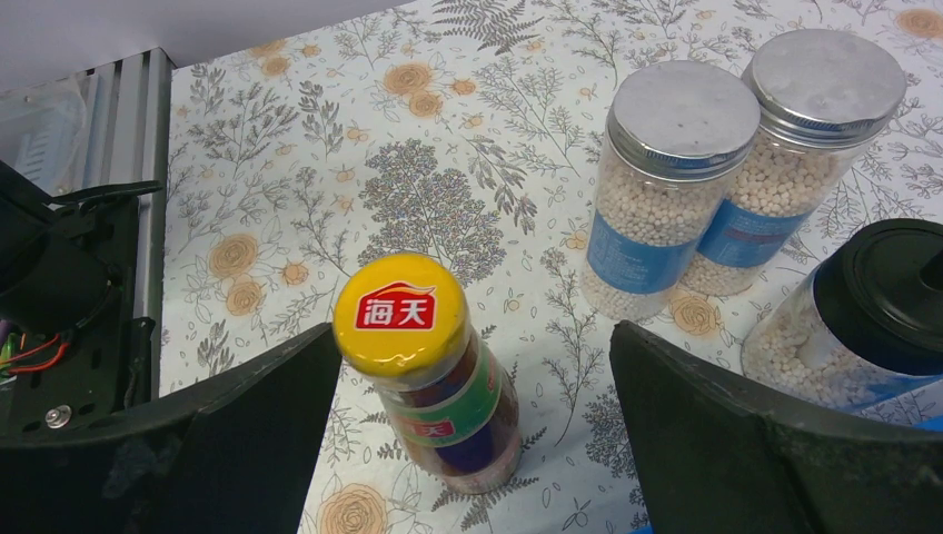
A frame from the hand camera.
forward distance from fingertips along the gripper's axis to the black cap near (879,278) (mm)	38
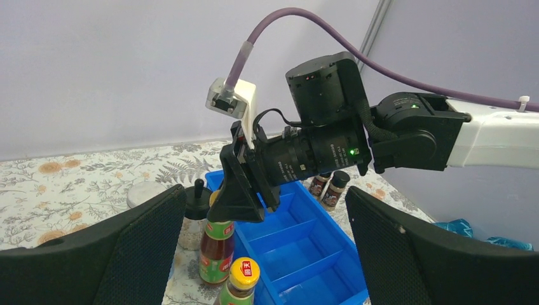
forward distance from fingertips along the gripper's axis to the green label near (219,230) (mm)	80
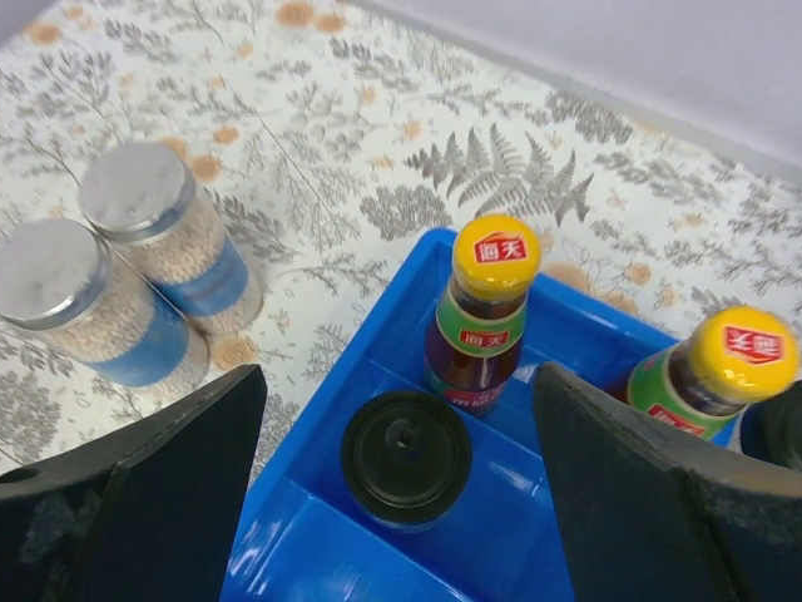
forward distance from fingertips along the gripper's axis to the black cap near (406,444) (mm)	23
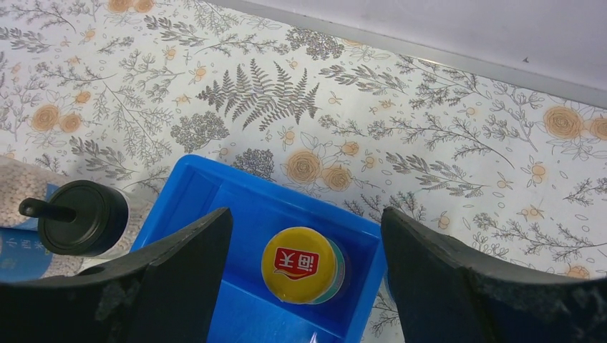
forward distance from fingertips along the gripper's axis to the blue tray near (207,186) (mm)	117
